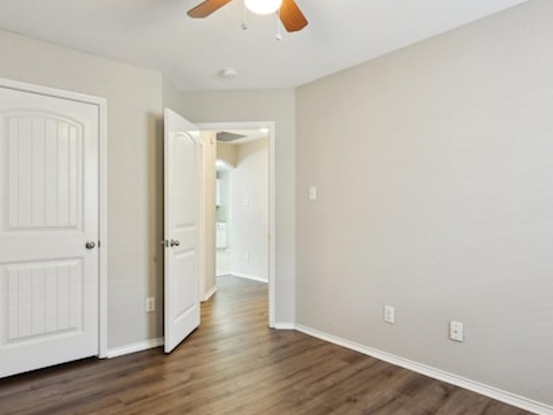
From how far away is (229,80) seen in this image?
10.9ft

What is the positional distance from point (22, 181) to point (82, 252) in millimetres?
640

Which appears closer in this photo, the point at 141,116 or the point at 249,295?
the point at 141,116

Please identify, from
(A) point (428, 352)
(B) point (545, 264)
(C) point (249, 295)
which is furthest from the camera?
(C) point (249, 295)

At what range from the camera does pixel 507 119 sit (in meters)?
2.28

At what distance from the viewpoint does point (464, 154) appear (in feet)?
8.06

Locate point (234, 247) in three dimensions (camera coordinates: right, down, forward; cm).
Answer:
(-80, 75, 666)

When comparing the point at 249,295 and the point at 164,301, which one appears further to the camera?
the point at 249,295

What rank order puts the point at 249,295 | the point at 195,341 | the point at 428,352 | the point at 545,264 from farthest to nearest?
1. the point at 249,295
2. the point at 195,341
3. the point at 428,352
4. the point at 545,264

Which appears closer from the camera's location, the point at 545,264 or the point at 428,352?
the point at 545,264

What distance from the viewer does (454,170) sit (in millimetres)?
2508

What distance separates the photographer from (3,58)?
92.6 inches

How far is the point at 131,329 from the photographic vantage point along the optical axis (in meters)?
2.87

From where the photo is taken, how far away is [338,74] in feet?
10.5

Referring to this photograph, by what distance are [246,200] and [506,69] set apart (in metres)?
4.63

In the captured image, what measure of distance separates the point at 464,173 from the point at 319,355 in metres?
1.73

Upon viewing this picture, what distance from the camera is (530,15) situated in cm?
221

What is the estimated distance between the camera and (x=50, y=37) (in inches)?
97.3

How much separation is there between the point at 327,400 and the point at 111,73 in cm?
284

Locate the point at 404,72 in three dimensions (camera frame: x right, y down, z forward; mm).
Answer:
(938, -996, 2782)

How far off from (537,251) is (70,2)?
306 centimetres

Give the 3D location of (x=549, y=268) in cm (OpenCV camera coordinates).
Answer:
(154, 35, 211)

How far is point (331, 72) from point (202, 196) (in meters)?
2.21
